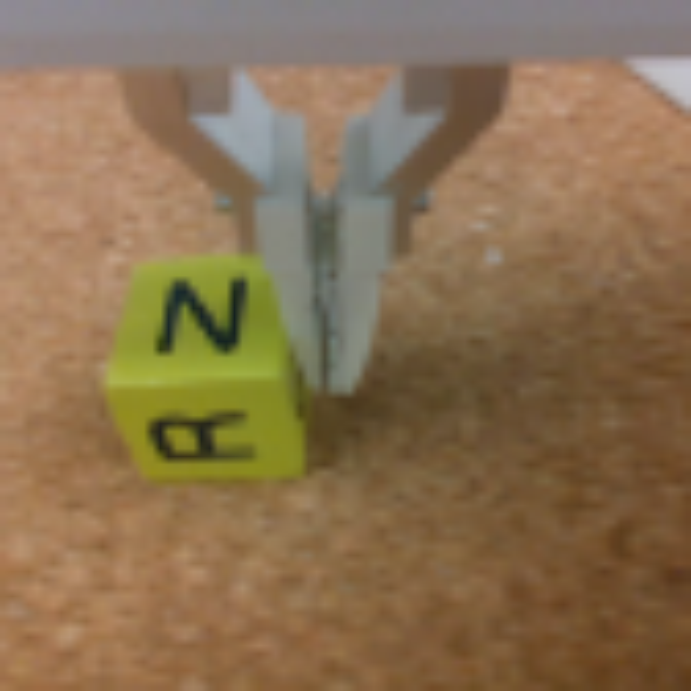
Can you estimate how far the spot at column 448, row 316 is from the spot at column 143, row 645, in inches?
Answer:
4.0in.
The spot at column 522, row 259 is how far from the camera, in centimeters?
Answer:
22.1cm.
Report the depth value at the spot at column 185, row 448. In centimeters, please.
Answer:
19.1cm.
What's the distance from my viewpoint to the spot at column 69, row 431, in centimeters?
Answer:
19.6cm.
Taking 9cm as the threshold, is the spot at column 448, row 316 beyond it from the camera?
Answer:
Yes.
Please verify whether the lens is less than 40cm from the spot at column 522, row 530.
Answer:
Yes.
